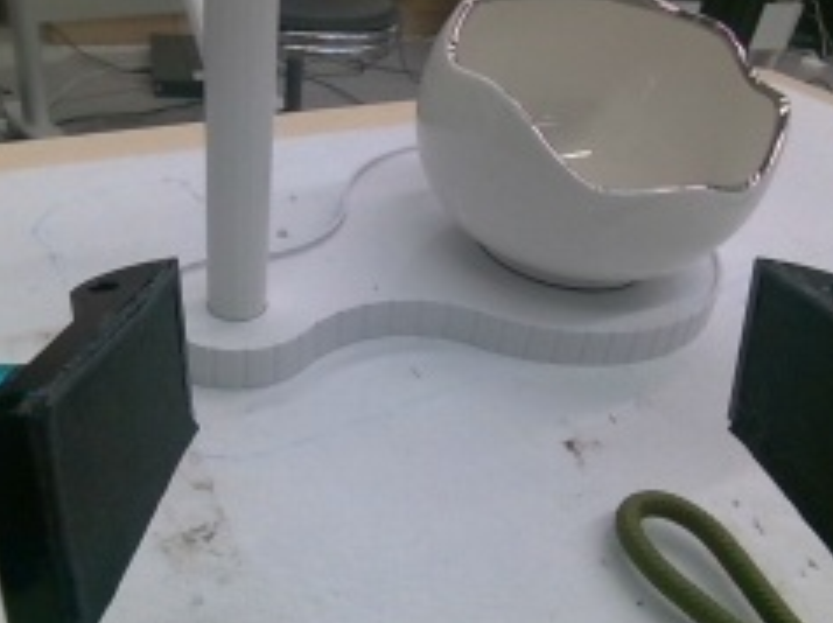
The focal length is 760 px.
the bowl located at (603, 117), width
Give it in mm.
About 125 millimeters.
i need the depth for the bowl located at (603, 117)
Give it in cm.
About 34.1 centimeters.
